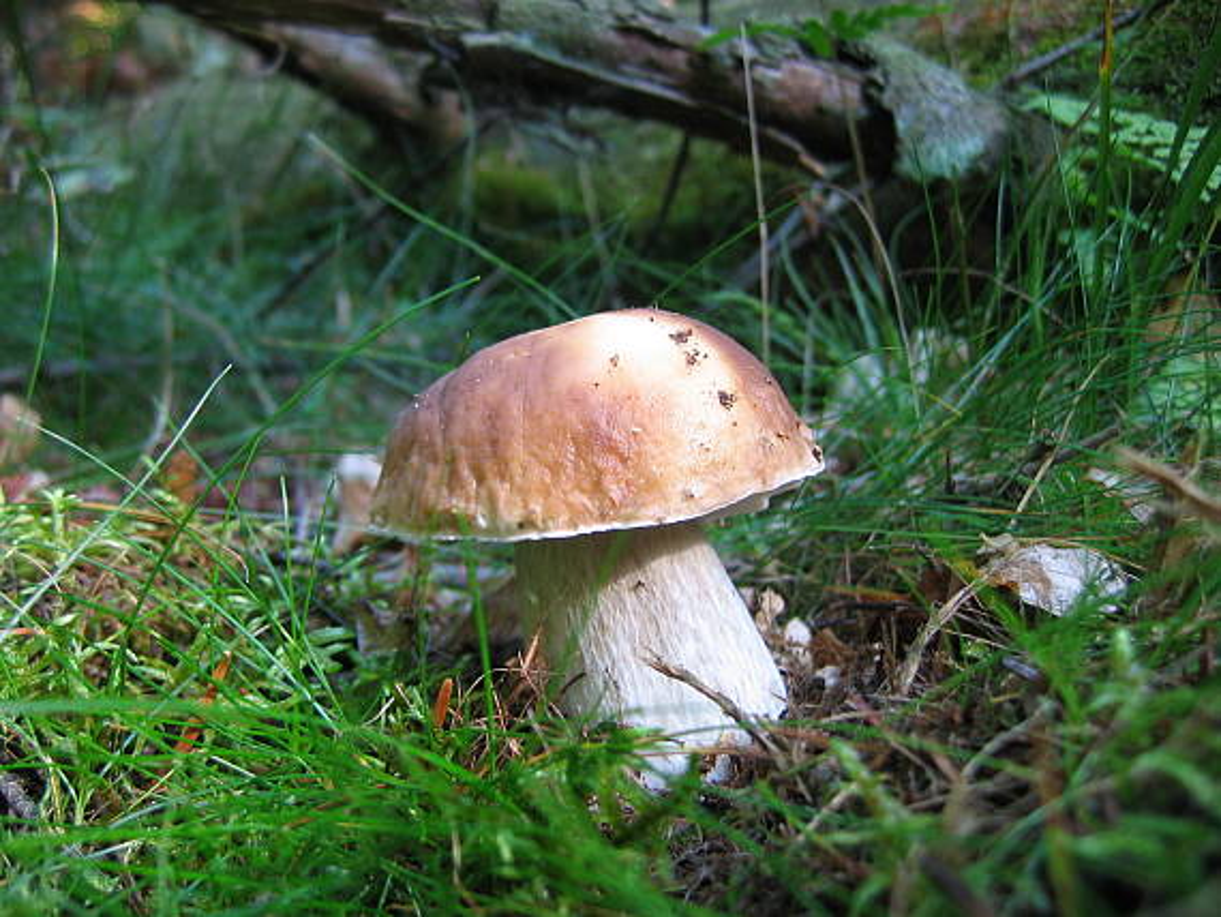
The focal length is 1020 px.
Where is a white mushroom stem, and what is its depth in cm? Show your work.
Pixel: (643, 626)
Opposite edges: (519, 543), (774, 716)
Size in pixels = sqrt((774 - 519)^2 + (716 - 543)^2) = 308 px
Real size ≈ 8.5 cm
Depth = focal length * real size / size in pixels = 1020 * 8.5 / 308 = 28.1 cm
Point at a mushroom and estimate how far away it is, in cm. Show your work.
Pixel: (613, 506)
Opposite edges: (515, 339), (746, 742)
Size in pixels = sqrt((746 - 515)^2 + (742 - 339)^2) = 465 px
Real size ≈ 11.7 cm
Depth = focal length * real size / size in pixels = 1020 * 11.7 / 465 = 25.7 cm
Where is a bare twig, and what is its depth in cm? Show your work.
Pixel: (930, 635)
Opposite edges: (896, 690), (969, 583)
Size in pixels = sqrt((969 - 896)^2 + (690 - 583)^2) = 130 px
Real size ≈ 3.1 cm
Depth = focal length * real size / size in pixels = 1020 * 3.1 / 130 = 24.3 cm
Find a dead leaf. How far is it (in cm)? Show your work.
Pixel: (1052, 575)
Opposite edges: (984, 564), (1125, 588)
Size in pixels = sqrt((1125 - 984)^2 + (588 - 564)^2) = 143 px
Real size ≈ 3.5 cm
Depth = focal length * real size / size in pixels = 1020 * 3.5 / 143 = 25.0 cm
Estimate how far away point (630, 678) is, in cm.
27.8
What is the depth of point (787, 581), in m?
0.342
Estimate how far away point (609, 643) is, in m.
0.280
